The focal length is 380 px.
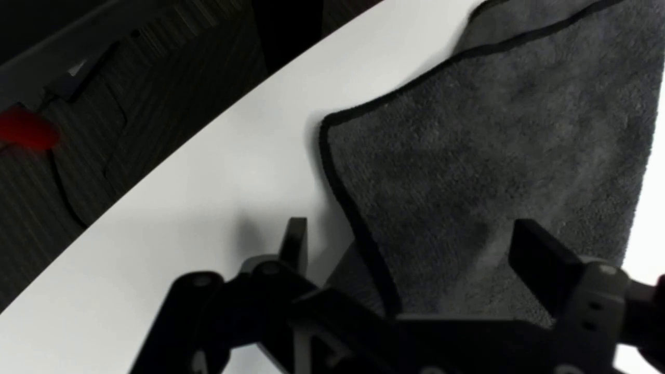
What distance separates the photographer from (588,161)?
8.13 inches

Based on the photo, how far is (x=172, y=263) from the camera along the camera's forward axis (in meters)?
0.191

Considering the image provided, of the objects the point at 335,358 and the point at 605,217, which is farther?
the point at 605,217

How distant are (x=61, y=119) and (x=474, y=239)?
1.048 meters

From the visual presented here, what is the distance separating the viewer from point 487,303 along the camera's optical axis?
0.612ft

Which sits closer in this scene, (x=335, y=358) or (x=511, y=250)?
(x=335, y=358)

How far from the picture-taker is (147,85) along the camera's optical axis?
94.1cm

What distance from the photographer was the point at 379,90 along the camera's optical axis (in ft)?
0.703

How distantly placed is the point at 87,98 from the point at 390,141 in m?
0.982

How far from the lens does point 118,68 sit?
94.2cm

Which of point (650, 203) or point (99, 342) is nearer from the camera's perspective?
point (99, 342)

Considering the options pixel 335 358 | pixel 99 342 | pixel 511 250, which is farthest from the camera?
pixel 99 342

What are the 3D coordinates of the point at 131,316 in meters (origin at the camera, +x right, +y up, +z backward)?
(-0.099, -0.062, -0.185)

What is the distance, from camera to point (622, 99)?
21.8 cm

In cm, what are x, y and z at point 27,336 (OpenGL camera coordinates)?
(-14.5, -7.0, -18.0)

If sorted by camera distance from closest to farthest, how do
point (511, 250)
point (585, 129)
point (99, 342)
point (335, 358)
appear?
point (335, 358), point (511, 250), point (99, 342), point (585, 129)

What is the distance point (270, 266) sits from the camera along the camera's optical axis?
0.378 ft

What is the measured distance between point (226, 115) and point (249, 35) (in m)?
0.871

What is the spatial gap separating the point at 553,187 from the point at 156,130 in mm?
923

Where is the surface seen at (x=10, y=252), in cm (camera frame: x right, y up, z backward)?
(-73.9, -14.4, -86.7)

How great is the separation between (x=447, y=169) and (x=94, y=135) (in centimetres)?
97.0

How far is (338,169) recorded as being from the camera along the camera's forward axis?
19.3 centimetres

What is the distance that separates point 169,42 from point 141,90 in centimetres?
14.2
